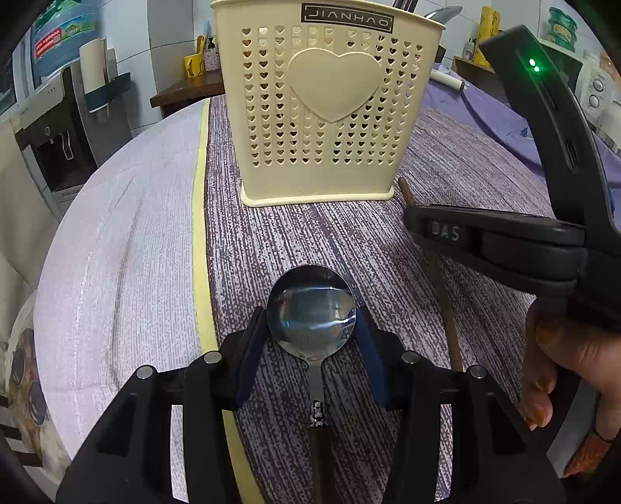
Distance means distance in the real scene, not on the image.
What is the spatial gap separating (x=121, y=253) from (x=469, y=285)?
0.897 feet

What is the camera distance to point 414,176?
0.762 feet

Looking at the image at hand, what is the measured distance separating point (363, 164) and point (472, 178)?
0.186 m

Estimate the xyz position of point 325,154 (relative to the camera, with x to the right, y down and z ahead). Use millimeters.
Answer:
(10, -69, 162)

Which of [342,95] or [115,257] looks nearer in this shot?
[342,95]

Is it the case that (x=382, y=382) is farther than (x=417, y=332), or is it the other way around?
(x=417, y=332)

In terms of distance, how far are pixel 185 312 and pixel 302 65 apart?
0.161 metres

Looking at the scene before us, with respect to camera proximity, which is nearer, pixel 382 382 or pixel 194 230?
pixel 382 382

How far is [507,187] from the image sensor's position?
24.9cm

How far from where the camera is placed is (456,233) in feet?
0.249

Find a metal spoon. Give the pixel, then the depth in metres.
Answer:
(311,314), 0.109 metres

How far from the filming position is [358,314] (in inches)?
4.52

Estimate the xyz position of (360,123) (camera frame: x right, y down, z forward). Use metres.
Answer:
(0.034, -0.087, 0.145)

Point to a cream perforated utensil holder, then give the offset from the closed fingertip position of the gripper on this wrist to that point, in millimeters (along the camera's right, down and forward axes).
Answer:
(326, 108), offset (10, -125, 1)

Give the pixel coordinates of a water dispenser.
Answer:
(58, 128)

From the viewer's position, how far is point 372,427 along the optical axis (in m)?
0.093

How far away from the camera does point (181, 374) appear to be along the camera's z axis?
69mm

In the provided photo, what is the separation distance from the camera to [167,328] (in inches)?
4.70

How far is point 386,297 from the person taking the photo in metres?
0.142

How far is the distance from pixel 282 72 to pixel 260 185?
8.9cm
